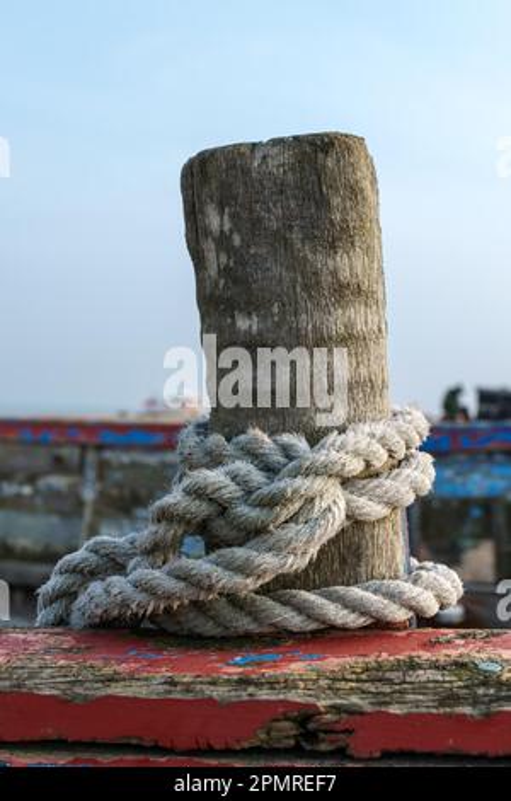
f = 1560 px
Looking at this photo, what's the depth of the spot at pixel (247, 290)?
I'd estimate 113.9 cm.
Estimate, in the real 3D scene, the distance from the rope near (259, 539) to the spot at pixel (336, 276).
I get 19.9 cm.
Could you estimate how far the rope near (259, 539) is from the camera?
It's about 110.2 cm away.
